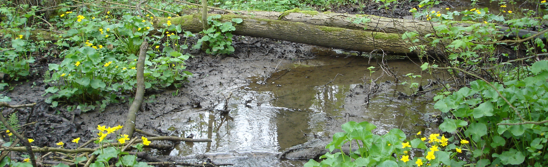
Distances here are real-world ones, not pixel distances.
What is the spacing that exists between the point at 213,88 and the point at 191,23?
1716 mm

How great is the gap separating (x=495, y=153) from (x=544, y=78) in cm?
58

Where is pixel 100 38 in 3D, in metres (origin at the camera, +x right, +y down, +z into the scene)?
(-2.54, -0.65, 4.69)

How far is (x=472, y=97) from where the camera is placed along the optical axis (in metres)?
2.56

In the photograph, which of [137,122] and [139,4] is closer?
[137,122]

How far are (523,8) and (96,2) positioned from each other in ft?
32.1

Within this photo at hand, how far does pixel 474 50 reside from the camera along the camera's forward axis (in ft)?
11.5

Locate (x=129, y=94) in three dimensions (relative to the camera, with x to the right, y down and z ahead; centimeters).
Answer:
(-175, 14, 389)

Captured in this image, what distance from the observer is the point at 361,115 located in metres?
3.60

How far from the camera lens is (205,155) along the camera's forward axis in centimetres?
291

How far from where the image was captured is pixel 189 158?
2854mm

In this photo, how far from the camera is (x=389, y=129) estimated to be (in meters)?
3.29

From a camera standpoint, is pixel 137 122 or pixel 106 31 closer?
pixel 137 122

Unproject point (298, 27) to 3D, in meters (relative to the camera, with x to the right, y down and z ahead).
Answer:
(0.42, -0.95, 5.43)

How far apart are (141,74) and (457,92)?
3200mm

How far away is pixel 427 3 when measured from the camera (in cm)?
309

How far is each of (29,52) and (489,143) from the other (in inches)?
232

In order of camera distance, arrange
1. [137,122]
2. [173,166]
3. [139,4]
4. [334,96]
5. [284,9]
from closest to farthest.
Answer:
[173,166] < [137,122] < [334,96] < [139,4] < [284,9]

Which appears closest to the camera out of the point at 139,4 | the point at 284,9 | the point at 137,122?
the point at 137,122

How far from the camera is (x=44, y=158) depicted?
2453 millimetres

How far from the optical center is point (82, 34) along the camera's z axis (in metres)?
4.68

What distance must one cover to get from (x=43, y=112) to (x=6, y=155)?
5.30 ft

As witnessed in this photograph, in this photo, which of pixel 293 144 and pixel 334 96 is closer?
pixel 293 144
